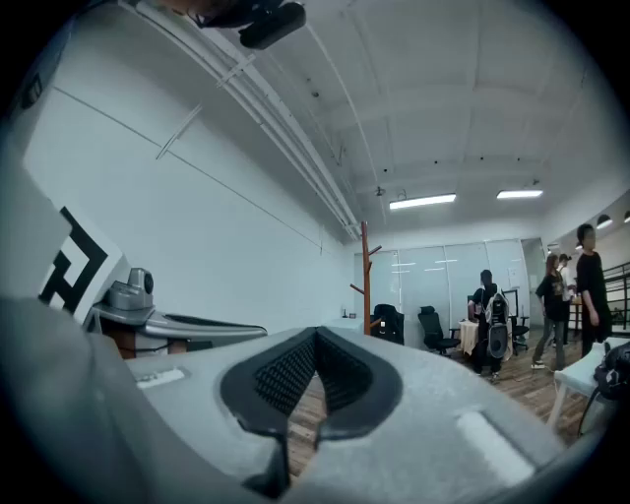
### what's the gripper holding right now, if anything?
nothing, it's empty

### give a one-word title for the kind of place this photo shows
office

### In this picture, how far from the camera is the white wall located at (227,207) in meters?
1.21 m

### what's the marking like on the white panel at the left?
thick black angular lines

